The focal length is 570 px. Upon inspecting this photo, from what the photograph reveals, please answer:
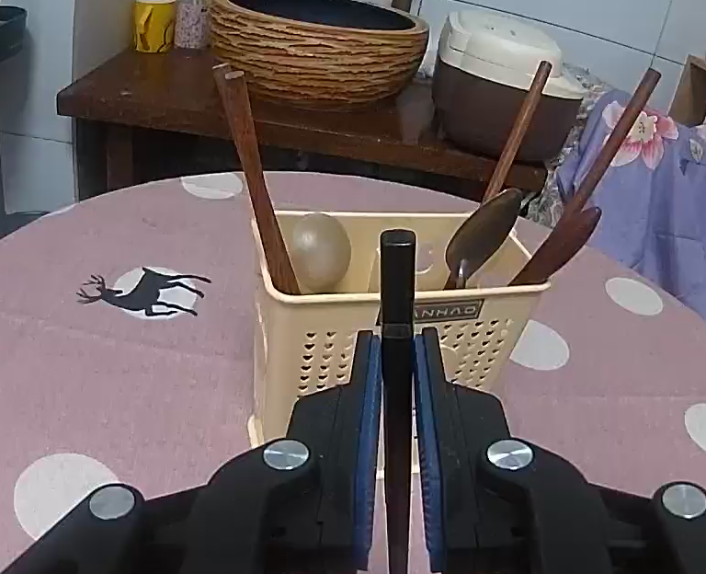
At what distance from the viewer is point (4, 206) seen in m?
0.95

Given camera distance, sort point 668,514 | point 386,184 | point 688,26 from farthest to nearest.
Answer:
point 688,26 > point 386,184 > point 668,514

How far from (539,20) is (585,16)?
0.11m

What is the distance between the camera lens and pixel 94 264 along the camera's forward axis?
1.506 feet

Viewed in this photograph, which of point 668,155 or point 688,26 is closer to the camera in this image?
point 668,155

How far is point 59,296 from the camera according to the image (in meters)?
0.42

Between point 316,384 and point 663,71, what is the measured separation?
4.306 ft

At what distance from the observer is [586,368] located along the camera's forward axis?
1.505ft

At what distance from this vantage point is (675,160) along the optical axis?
0.79 metres

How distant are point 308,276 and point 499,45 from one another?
22.15 inches

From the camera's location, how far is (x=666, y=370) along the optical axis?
0.47 meters

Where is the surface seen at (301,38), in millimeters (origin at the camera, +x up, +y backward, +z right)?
(352, -748, -77)

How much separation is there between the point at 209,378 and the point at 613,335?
1.211 ft

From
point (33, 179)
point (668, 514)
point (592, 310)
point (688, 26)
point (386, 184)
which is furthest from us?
point (688, 26)

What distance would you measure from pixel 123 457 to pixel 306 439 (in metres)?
0.28

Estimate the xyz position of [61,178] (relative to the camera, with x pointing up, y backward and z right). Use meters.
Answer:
(0.178, -0.920, -0.537)

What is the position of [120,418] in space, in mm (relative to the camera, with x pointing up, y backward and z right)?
(-89, -343, -152)

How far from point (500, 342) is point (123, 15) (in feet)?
3.23

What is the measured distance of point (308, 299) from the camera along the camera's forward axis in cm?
23.6

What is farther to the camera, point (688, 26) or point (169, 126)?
point (688, 26)

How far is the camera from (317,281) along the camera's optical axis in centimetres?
30.6

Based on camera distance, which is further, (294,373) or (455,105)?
(455,105)

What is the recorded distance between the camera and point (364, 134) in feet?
2.64
